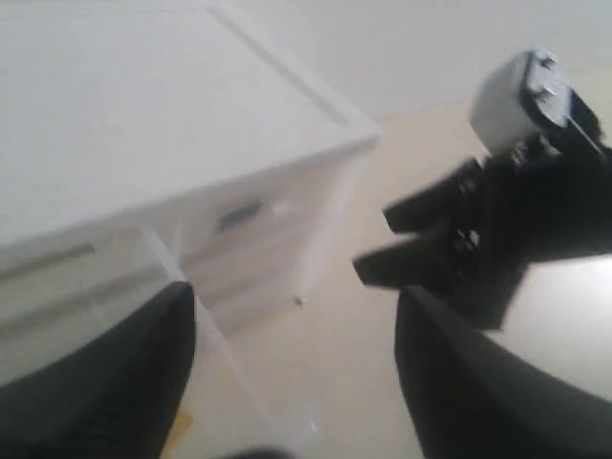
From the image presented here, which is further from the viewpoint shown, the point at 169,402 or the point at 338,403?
the point at 338,403

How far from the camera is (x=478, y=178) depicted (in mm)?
266

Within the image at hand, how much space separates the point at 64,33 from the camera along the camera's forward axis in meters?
0.355

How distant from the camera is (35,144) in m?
0.264

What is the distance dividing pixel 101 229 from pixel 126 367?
0.209 metres

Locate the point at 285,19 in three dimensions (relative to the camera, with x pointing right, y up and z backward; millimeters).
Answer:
(-23, 230, -577)

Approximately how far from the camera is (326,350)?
0.491 metres

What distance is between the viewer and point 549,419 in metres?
0.060

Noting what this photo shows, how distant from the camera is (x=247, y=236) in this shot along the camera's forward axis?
380 mm

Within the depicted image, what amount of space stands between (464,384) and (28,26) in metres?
0.392

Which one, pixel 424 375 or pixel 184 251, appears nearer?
pixel 424 375

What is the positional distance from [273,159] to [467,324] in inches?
9.14

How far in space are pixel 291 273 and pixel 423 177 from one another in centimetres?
36.0

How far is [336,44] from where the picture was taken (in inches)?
26.03

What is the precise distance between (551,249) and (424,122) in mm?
680

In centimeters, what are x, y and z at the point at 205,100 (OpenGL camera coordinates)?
(-7.1, 7.7, -34.0)

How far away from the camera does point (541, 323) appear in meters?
0.594

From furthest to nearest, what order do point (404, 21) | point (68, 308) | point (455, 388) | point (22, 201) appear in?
point (404, 21), point (68, 308), point (22, 201), point (455, 388)

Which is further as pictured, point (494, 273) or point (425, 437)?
point (494, 273)

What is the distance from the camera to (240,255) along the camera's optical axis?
39.6cm

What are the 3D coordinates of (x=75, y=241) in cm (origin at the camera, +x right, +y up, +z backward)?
(-12.5, -1.8, -25.9)

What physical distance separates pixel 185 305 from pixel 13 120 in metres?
0.230

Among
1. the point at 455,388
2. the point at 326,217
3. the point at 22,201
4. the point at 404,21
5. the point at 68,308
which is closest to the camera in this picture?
the point at 455,388
